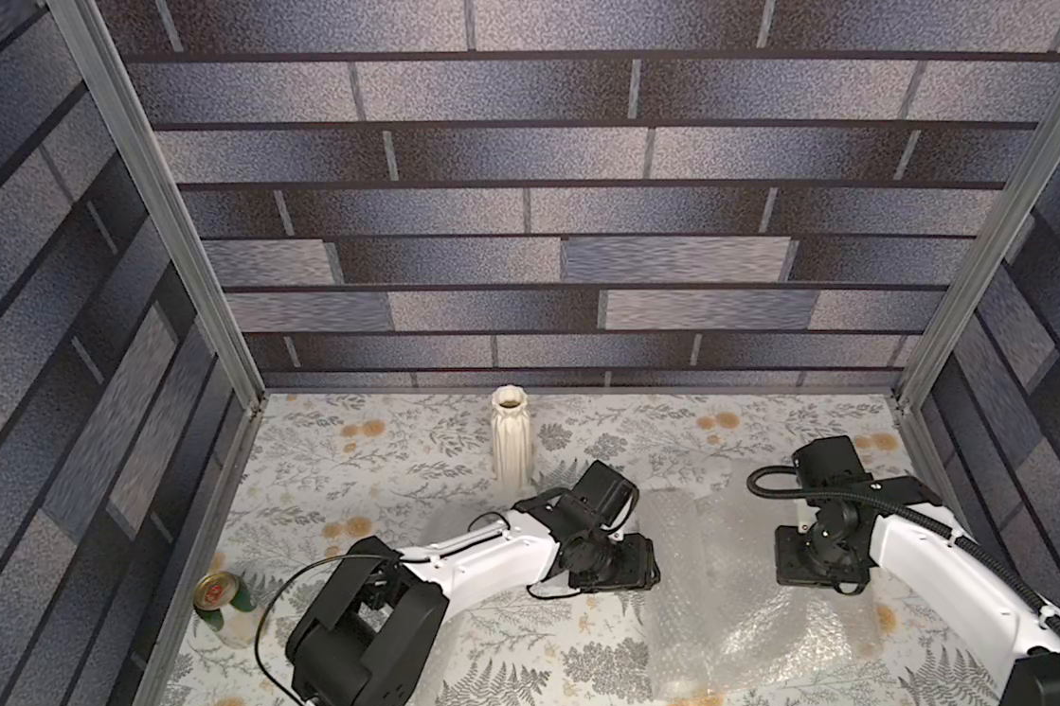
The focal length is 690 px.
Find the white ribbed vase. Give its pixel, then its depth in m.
(511, 405), 0.980 m
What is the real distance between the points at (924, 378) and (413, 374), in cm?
91.6
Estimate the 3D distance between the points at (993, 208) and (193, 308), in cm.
121.6
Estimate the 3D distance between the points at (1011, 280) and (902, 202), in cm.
20.3
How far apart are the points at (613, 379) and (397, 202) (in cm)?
48.7
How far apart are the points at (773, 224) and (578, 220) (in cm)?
29.4
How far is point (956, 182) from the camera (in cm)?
96.9
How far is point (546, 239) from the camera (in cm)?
105.1
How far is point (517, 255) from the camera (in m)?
1.069
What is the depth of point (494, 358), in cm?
122.0
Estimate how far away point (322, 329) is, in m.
1.170
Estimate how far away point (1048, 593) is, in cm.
92.6
